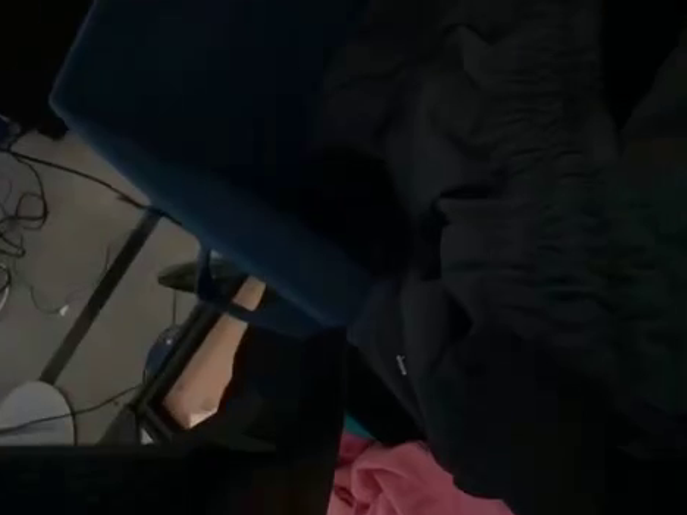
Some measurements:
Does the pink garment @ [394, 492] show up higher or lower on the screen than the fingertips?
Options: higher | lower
lower
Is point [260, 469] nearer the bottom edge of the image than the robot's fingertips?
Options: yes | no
yes
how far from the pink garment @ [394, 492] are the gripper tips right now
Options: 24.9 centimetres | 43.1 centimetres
24.9 centimetres
